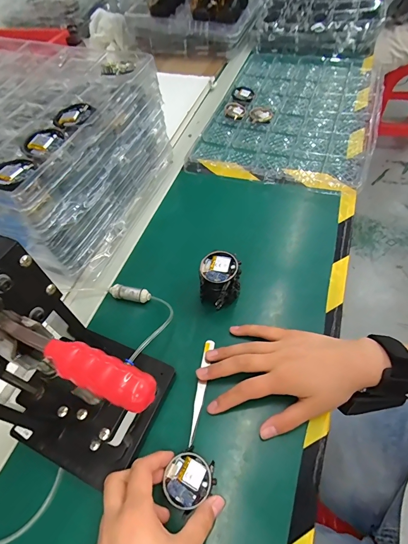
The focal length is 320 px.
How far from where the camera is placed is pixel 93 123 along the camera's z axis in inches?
15.29

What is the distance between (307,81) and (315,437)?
74.8cm

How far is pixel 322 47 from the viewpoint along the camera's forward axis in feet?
2.636

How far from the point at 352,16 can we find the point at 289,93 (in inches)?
12.34

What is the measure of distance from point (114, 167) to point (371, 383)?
39.6 centimetres

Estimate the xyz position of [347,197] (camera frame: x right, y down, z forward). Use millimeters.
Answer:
(226, -117, 508)

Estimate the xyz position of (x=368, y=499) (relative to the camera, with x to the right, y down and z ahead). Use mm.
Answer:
(234, 322, 457)

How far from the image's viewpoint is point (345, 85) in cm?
69.8

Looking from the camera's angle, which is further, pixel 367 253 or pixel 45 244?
pixel 367 253

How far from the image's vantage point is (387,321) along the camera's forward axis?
1190 millimetres

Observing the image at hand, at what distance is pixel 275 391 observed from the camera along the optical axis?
1.073 feet

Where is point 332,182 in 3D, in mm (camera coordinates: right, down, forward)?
(211, -147, 528)

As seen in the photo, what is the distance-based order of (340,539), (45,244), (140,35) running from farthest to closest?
(140,35), (340,539), (45,244)

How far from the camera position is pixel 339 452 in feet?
1.560

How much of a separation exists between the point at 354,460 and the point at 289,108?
64.8cm

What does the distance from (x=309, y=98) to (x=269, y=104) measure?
87 millimetres

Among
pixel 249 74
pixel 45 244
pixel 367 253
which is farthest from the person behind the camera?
pixel 367 253

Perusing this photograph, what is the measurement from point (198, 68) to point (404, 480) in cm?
98.6

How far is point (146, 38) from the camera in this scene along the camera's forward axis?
2.820 ft

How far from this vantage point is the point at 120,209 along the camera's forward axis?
1.555 feet

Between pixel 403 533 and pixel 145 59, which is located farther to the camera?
pixel 145 59

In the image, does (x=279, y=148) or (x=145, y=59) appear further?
(x=279, y=148)

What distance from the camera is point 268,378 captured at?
329 millimetres
